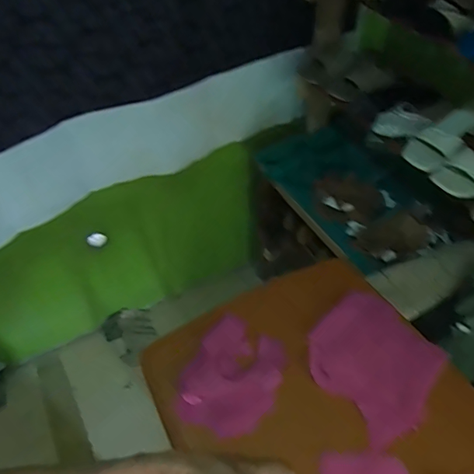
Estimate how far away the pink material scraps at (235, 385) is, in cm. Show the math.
Edge pixels: (242, 320), (183, 421)
True size ≈ 20.4 cm
Size in the image = √((242 − 183)² + (421 − 320)²) = 117 px
Focal length ≈ 460 px
Depth = focal length × true size ÷ size in the image = 460 × 20.4 ÷ 117 = 80.2 cm
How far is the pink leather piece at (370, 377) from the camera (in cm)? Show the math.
Edge pixels: (319, 320), (419, 421)
True size ≈ 25.2 cm
Size in the image = √((419 − 319)² + (421 − 320)²) = 142 px
Depth = focal length × true size ÷ size in the image = 460 × 25.2 ÷ 142 = 81.6 cm
